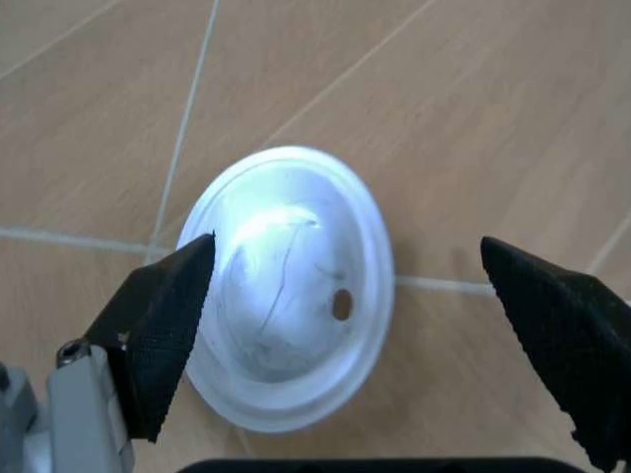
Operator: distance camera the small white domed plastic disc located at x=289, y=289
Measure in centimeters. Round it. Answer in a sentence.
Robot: It's roughly 16 centimeters from the lens.
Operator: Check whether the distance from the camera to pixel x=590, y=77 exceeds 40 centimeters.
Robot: No.
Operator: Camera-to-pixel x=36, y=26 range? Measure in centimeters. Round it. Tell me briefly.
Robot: Roughly 25 centimeters from the viewpoint.
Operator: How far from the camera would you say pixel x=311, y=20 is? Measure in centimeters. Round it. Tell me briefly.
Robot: Looks like 24 centimeters.
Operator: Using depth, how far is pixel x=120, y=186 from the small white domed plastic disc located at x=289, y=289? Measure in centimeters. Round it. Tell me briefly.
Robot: Roughly 12 centimeters in a straight line.
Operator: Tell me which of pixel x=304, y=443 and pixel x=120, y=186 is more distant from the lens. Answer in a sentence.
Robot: It's pixel x=120, y=186.
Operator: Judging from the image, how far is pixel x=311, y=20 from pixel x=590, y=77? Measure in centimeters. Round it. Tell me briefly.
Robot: Approximately 19 centimeters.
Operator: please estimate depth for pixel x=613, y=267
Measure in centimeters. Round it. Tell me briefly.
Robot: 17 centimeters.
